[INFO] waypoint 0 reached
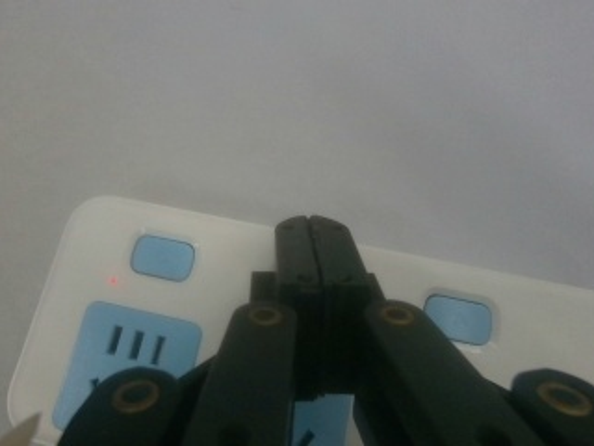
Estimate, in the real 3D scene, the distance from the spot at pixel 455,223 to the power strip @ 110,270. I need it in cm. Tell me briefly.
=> The distance is about 11.9 centimetres.
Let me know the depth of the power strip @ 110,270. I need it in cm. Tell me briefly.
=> Looks like 11.3 centimetres.
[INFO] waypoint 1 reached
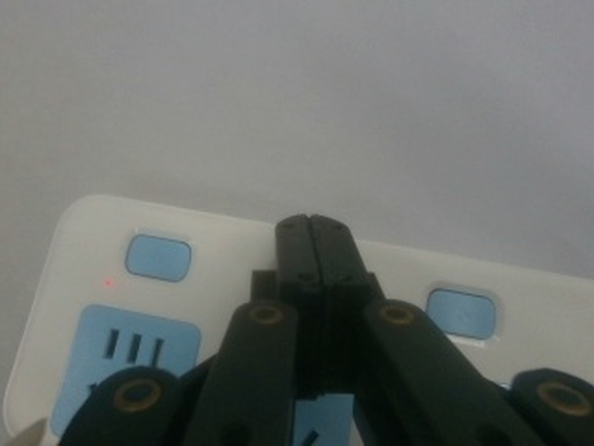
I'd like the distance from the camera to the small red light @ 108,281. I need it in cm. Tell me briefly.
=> Roughly 10.9 centimetres from the viewpoint.
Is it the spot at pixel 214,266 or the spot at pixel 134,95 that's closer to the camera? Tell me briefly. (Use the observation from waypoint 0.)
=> The spot at pixel 214,266 is closest.
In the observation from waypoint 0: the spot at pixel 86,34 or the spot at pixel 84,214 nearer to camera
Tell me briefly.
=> Looks like the spot at pixel 84,214.
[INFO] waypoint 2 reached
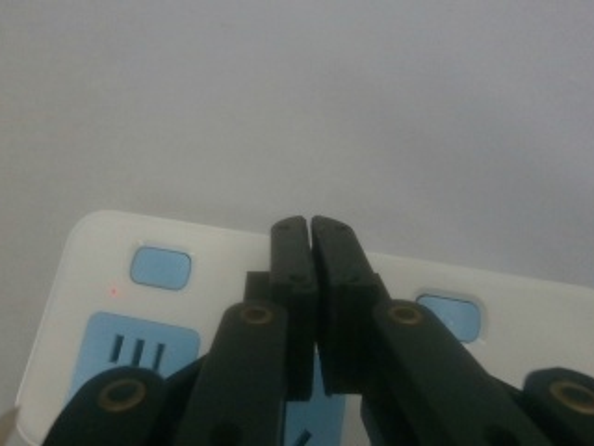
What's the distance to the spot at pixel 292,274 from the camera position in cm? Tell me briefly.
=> About 7.9 centimetres from the camera.
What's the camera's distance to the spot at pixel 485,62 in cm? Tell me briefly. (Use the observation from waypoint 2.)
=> 17.5 centimetres from the camera.
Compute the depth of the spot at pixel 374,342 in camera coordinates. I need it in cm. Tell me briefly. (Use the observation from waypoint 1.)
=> I'd estimate 6.5 centimetres.
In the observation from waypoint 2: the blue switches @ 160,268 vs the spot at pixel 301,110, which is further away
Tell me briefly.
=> My answer is the spot at pixel 301,110.
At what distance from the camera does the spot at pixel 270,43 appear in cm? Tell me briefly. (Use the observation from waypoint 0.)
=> 16.9 centimetres.
